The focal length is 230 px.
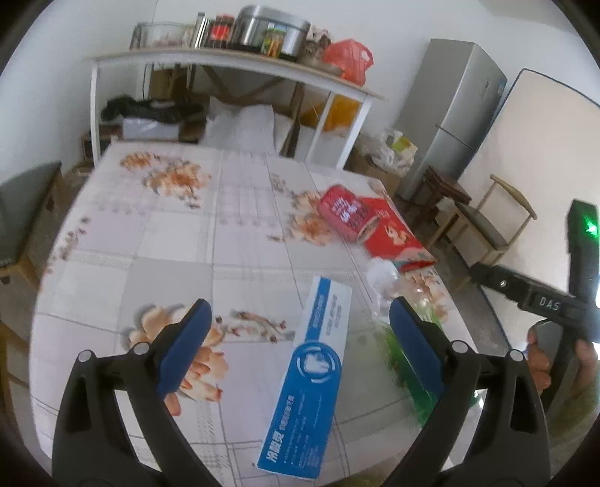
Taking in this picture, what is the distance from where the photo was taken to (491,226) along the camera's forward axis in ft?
3.585

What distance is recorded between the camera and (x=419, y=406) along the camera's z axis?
17.3 centimetres

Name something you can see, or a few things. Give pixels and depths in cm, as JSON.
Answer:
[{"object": "blue toothpaste box", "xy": [311, 375], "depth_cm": 15.9}, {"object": "fridge", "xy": [450, 120], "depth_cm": 134.8}, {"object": "red can", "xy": [343, 217], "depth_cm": 34.5}, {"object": "white shelf table", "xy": [233, 64], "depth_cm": 56.1}, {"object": "flowered table", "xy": [169, 244], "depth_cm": 25.3}, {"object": "red snack packet", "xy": [394, 240], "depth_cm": 41.0}]

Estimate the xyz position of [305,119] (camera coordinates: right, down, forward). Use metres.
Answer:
(0.031, -0.907, 1.605)

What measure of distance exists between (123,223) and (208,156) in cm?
26.7

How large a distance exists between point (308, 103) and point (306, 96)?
0.247ft

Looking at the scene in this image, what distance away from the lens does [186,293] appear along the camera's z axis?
21.5 cm

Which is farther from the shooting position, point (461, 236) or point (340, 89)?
point (461, 236)

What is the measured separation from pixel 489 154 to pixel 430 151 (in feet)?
1.761

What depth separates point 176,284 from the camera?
8.56 inches

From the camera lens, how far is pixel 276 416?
4.93 inches

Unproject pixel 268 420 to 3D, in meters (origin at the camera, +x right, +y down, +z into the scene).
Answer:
(-0.027, 0.153, 0.146)

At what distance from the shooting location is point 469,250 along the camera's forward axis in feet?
4.583

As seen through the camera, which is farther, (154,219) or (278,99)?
(278,99)

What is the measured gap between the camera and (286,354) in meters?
0.201

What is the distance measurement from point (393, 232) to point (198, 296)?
1.187ft

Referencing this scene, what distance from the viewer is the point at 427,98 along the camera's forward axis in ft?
4.902

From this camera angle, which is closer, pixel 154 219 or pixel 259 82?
pixel 154 219
